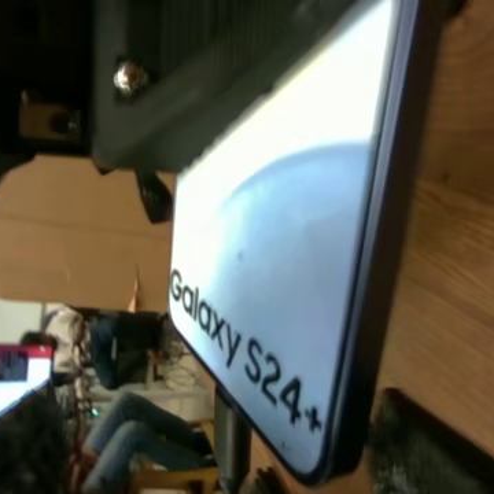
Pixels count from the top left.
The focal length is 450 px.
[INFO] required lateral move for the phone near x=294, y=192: right
